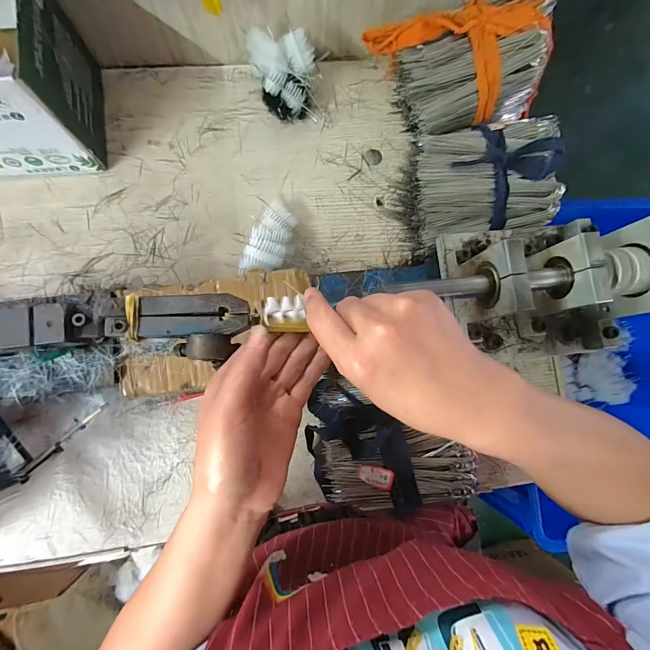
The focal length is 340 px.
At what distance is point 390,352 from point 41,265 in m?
0.451

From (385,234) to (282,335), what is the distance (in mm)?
238

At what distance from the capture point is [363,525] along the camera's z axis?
1.026 feet

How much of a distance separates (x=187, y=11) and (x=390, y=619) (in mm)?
611

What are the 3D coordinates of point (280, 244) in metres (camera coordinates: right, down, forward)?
(-0.052, -0.096, 0.400)

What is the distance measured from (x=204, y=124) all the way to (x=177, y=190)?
99 mm

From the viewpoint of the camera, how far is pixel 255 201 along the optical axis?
17.37 inches

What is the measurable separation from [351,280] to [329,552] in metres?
0.270

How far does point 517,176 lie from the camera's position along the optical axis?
0.374 meters

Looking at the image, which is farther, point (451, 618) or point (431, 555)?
point (431, 555)

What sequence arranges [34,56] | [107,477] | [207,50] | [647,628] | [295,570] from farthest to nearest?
1. [207,50]
2. [107,477]
3. [34,56]
4. [295,570]
5. [647,628]

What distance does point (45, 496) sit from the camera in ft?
1.262

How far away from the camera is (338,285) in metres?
0.397

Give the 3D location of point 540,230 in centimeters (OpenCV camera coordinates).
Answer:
(24.7, -10.7, 38.7)

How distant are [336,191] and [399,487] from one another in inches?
14.63

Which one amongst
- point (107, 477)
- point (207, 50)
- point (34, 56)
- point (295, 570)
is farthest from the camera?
point (207, 50)

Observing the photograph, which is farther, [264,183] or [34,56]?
[264,183]

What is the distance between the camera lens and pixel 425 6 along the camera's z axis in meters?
0.428

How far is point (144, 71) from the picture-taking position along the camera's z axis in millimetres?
457

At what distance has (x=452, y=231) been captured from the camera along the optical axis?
405 millimetres

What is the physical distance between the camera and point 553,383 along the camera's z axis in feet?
1.456

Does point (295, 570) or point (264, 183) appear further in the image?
point (264, 183)

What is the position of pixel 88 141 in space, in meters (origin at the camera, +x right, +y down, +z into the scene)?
(-0.275, -0.213, 0.393)
